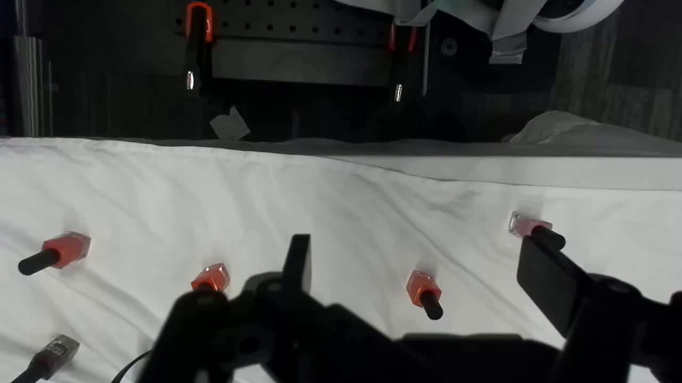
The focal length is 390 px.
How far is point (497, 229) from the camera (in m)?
0.47
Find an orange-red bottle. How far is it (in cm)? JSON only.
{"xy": [424, 287], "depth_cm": 45.6}
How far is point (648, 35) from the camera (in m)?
1.38
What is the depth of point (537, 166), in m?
0.46
